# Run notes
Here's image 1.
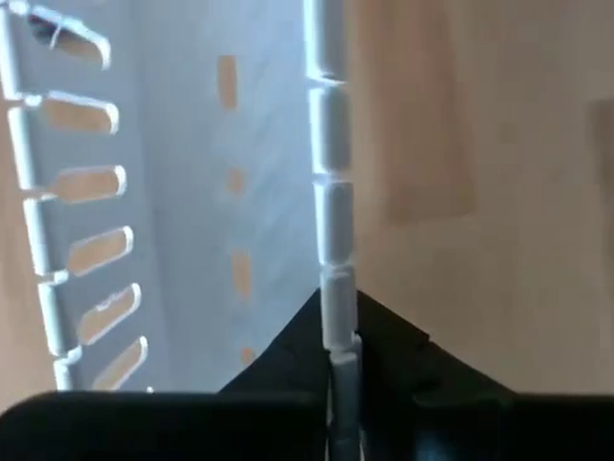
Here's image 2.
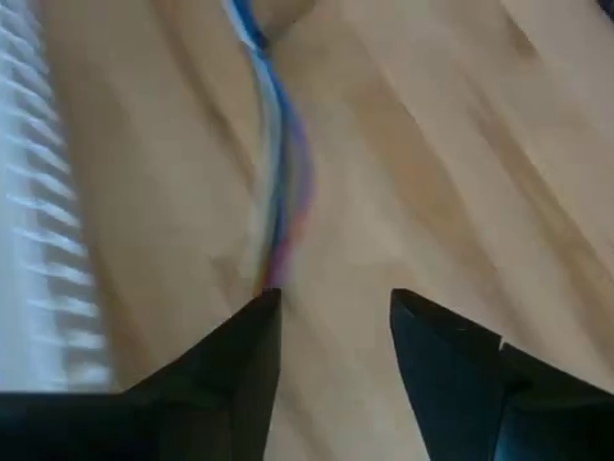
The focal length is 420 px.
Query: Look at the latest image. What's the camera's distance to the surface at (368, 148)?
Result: 22.2 cm
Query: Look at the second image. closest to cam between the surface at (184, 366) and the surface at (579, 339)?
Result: The surface at (184, 366)
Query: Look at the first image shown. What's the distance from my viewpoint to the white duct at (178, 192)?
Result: 15.6 cm
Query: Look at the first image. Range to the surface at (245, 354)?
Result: 15.7 cm
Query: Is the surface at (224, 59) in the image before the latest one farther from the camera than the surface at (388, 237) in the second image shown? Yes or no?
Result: No
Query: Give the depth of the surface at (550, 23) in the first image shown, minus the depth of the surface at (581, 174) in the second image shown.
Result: -7.6 cm
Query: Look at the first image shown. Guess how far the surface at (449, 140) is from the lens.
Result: 15.2 cm
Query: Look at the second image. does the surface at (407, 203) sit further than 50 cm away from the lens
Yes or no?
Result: No
